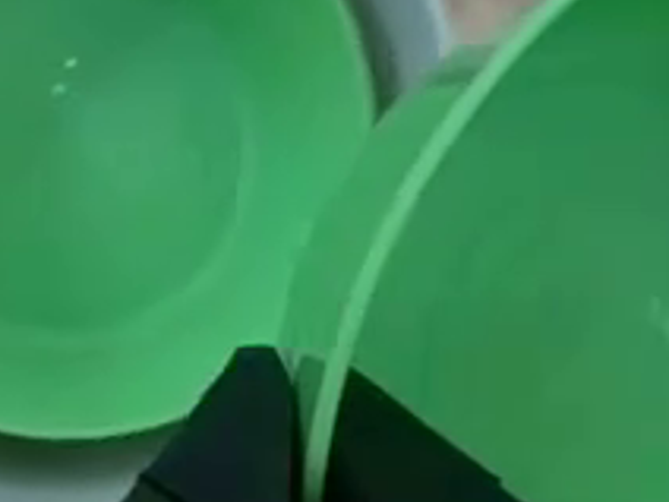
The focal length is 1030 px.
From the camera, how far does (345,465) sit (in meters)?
0.081

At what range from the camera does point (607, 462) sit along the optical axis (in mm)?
150

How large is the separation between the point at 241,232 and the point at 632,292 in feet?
0.347

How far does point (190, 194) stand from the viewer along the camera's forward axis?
235 mm

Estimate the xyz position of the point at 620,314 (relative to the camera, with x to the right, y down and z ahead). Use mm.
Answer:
(39, 9, 148)

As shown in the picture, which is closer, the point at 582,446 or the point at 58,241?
the point at 582,446

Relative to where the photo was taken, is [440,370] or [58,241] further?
[58,241]

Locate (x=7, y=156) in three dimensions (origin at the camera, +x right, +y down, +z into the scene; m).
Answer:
(-0.075, -0.022, 0.226)

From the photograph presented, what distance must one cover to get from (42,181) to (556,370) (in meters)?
0.131

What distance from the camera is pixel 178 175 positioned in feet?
0.768

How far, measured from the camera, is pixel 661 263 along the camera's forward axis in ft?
0.490

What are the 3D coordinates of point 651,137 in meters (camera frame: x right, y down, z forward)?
(0.042, -0.016, 0.145)

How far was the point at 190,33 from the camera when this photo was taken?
0.232m

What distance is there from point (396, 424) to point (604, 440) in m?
0.070

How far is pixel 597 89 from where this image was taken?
0.138m

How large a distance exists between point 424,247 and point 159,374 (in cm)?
10.2

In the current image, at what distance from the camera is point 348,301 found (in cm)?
9.1

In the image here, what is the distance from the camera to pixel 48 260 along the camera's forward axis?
8.93 inches

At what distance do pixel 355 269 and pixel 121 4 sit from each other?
0.155 metres

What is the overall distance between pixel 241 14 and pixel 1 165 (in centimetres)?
6.4
